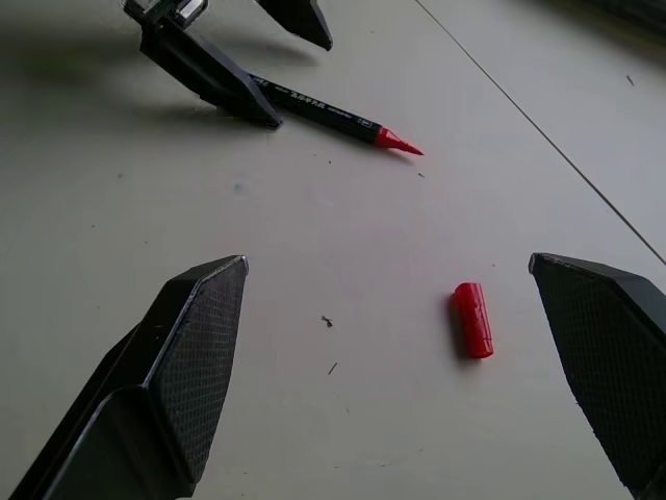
The surface at (181, 114) from the surface at (330, 40), distance in mm? Answer: ~111mm.
does the surface at (330, 40) sit further than 470mm away from the lens Answer: No.
Is the surface at (581, 150) nearer than 400mm to the camera or not? Answer: Yes.
Next, the distance between the surface at (581, 150) and the surface at (418, 382). Give it in mm. Answer: ~191mm.
How far is the surface at (347, 125) beyond the surface at (163, 311) as seen from the camera in mm? Answer: ~158mm.
What's the z-distance of the surface at (585, 217) from the camera in mm? Answer: ~220mm.
Relative to the camera, is the surface at (418, 382) nearer than the surface at (181, 114)? Answer: Yes.
